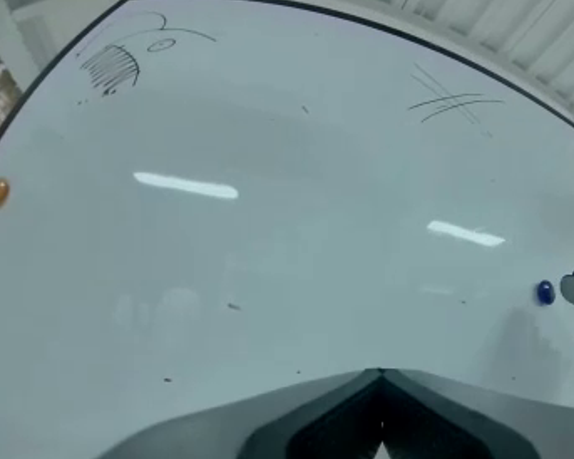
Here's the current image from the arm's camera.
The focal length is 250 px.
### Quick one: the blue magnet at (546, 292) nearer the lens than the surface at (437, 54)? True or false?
True

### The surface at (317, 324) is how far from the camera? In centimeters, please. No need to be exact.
~18 cm

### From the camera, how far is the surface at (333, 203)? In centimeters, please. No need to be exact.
~22 cm

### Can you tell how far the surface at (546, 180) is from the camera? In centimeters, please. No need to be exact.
~25 cm

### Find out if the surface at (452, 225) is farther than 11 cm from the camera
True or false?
True

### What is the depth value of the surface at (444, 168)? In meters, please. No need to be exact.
~0.24 m

